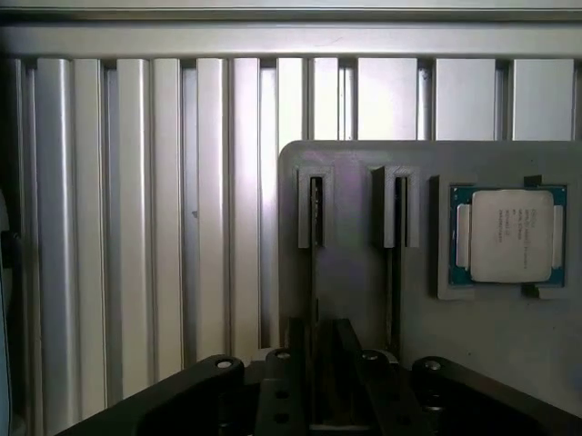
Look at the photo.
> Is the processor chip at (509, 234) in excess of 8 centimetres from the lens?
yep
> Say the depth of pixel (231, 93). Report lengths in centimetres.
18.1 centimetres
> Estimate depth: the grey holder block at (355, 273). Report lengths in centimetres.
17.4 centimetres
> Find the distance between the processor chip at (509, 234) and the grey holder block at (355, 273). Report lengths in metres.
0.072 metres
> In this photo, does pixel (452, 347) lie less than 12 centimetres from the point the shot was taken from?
nope
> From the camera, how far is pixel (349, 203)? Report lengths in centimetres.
17.3 centimetres
